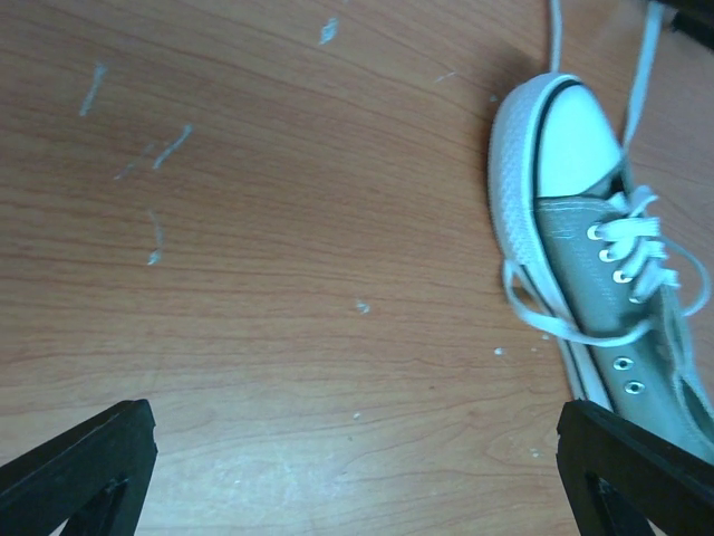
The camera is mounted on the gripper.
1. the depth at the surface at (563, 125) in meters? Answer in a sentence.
The photo places the surface at (563, 125) at a depth of 0.207 m.
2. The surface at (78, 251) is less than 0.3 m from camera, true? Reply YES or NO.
YES
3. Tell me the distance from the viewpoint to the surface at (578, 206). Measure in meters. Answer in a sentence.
The surface at (578, 206) lies at roughly 0.212 m from the camera.
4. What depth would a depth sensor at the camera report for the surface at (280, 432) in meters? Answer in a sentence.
As far as I can tell, the surface at (280, 432) is 0.183 m from the camera.
